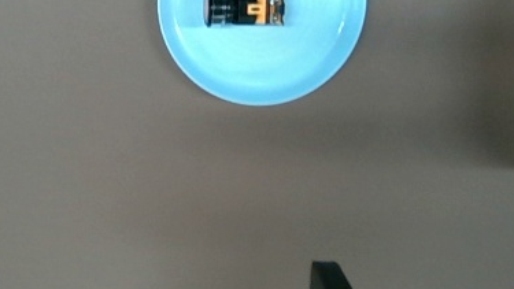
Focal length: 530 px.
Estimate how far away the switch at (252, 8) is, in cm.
45.0
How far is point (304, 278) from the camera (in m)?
0.555
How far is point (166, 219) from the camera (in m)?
0.540
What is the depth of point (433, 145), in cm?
52.2
